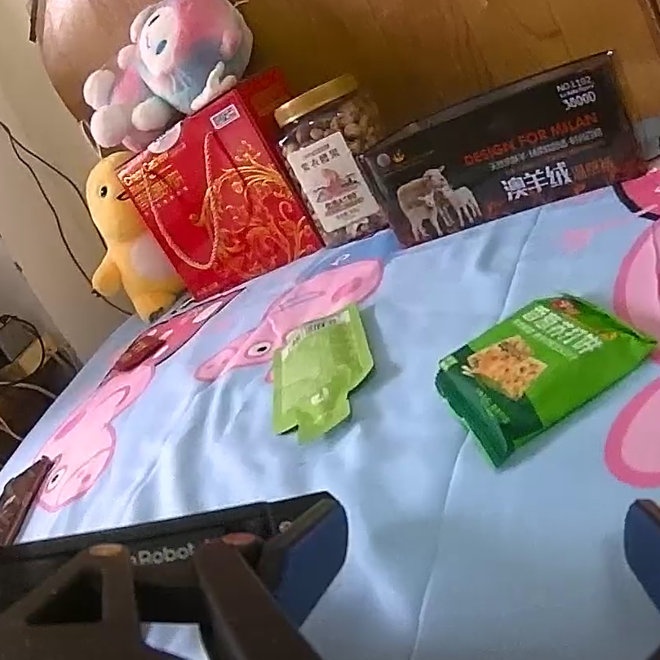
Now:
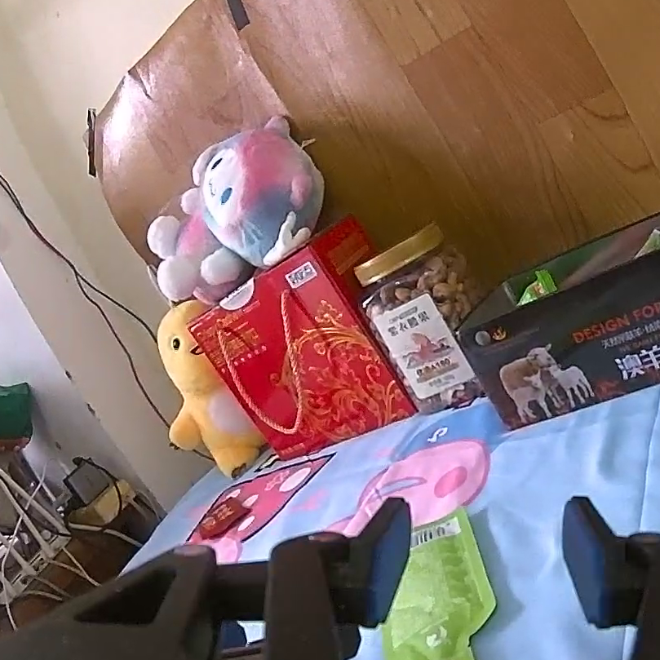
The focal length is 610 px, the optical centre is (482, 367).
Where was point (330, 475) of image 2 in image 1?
[239, 303]
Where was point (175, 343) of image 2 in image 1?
[103, 191]
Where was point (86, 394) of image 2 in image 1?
[14, 252]
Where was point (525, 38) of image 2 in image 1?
out of view
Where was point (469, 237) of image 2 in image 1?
[382, 89]
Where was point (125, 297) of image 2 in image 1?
[55, 158]
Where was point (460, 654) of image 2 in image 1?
[338, 407]
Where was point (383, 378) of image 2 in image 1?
[295, 215]
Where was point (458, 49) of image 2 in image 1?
out of view
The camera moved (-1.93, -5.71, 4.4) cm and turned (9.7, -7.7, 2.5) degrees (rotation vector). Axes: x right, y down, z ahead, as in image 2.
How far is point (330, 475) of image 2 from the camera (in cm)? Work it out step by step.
Same point in image 1: (239, 303)
Lens distortion: too large to triangulate
Estimated depth ≈ 54.5 cm
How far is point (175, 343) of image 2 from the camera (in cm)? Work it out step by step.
Same point in image 1: (103, 191)
Lens distortion: too large to triangulate
Estimated depth ≈ 66.0 cm
